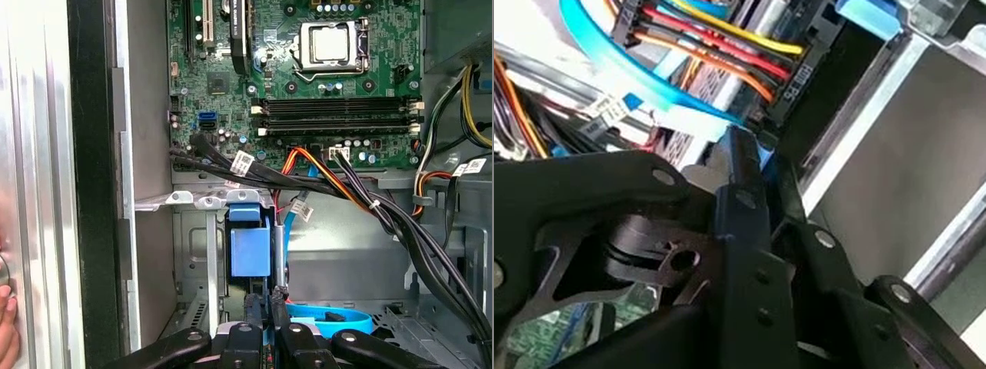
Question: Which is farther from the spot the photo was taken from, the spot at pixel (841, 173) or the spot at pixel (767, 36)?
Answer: Looks like the spot at pixel (841, 173).

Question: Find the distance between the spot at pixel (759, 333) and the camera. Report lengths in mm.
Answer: Approximately 79 mm.

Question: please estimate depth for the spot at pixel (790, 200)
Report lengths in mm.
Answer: Roughly 136 mm.

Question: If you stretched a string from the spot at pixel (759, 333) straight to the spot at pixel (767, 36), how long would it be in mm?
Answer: Approximately 98 mm.

